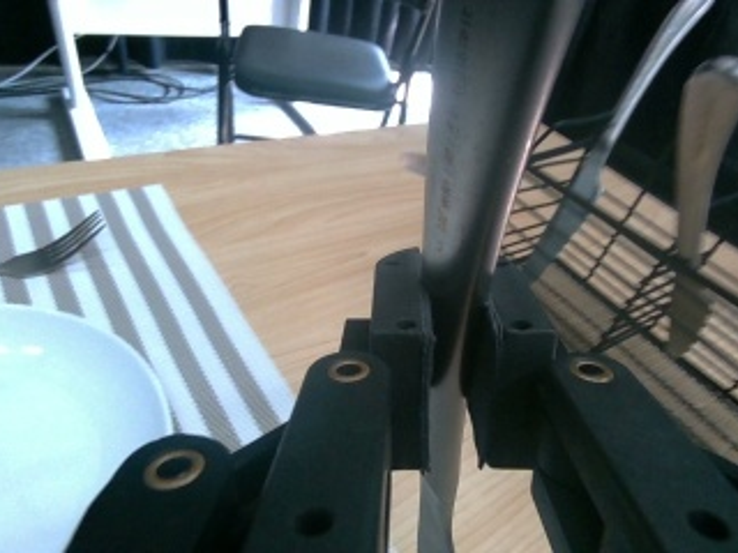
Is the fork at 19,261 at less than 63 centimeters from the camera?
yep

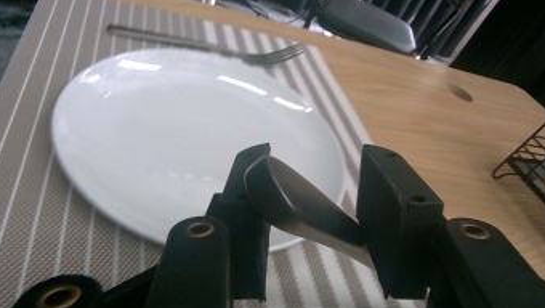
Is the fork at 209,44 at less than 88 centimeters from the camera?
yep

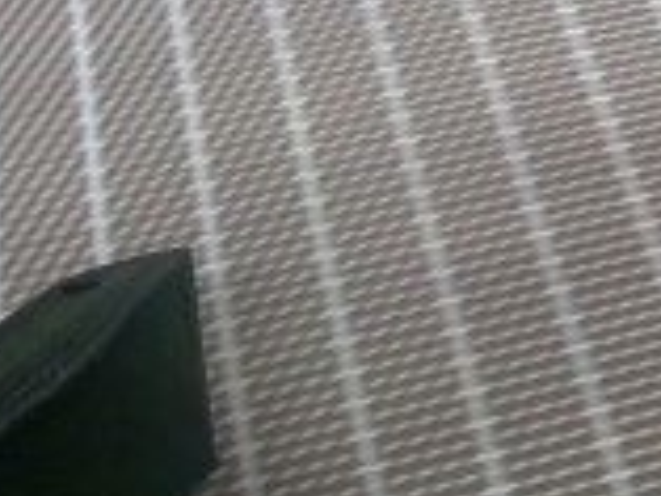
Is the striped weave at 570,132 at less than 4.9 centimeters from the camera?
nope

